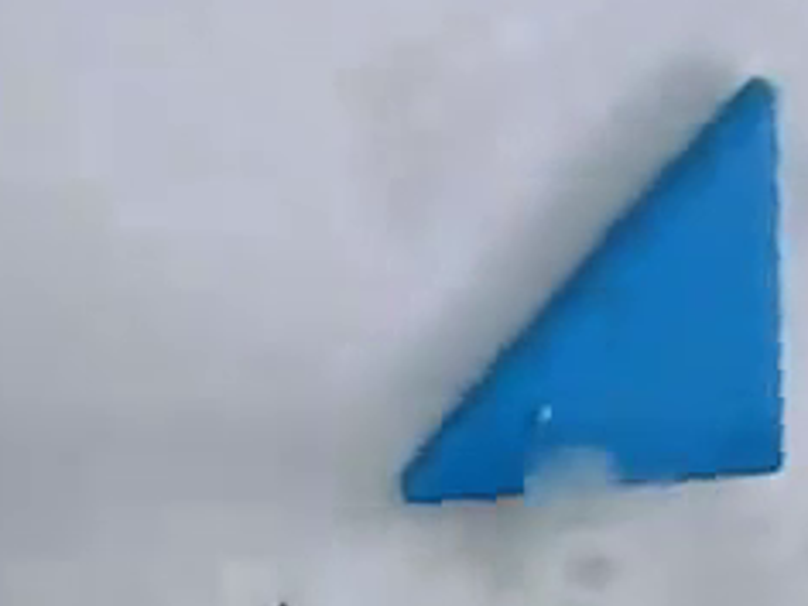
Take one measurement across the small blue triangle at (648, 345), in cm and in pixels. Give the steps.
Actual size ≈ 2.5 cm
Endpoints: (569, 275), (782, 463)
Size in pixels = √((782 − 569)² + (463 − 275)²) = 284 px
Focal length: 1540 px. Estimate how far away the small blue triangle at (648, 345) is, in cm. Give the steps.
Distance = focal length × actual size ÷ size in pixels = 1540 × 2.5 ÷ 284 = 13.6 cm
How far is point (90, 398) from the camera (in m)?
0.14
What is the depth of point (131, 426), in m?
0.14
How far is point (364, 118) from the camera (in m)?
0.13
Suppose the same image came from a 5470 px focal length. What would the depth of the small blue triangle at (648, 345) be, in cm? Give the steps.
Distance = focal length × actual size ÷ size in pixels = 5470 × 2.5 ÷ 284 = 48.2 cm
